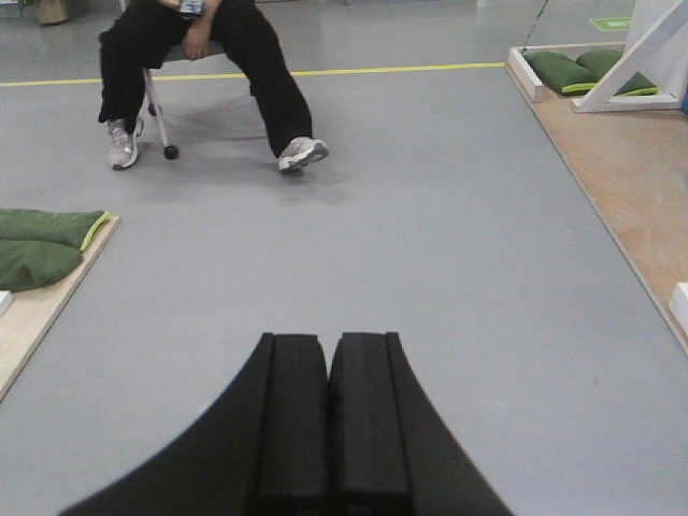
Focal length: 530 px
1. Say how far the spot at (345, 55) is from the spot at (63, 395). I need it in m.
About 2.50 m.
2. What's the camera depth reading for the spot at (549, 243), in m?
About 1.58 m.
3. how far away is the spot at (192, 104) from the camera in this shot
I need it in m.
About 2.68 m.
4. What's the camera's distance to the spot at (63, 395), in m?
About 1.24 m.
